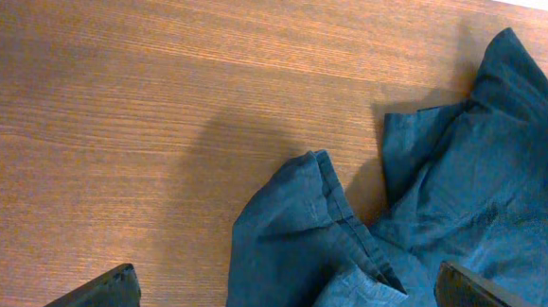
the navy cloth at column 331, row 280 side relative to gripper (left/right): Right.
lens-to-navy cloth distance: 0.196 m.
